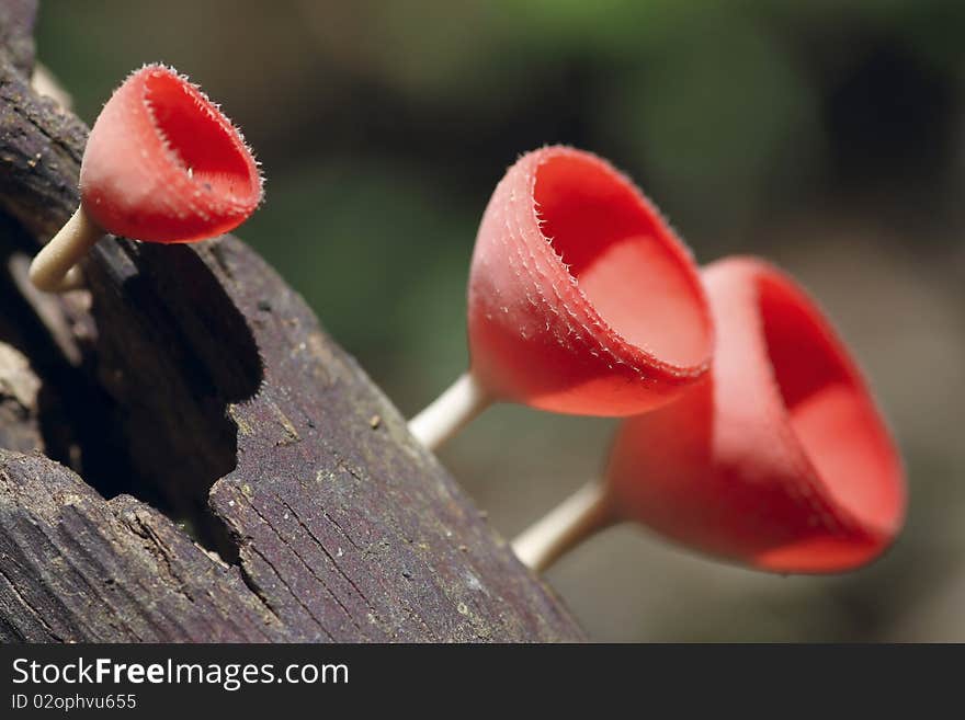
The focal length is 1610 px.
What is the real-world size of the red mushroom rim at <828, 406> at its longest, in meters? ~0.027 m
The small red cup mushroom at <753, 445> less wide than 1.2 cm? no
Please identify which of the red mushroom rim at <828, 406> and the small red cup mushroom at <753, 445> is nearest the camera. the small red cup mushroom
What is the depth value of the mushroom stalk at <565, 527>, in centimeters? ~14.6 cm
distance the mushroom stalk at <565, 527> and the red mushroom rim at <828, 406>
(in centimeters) ~2.9 cm
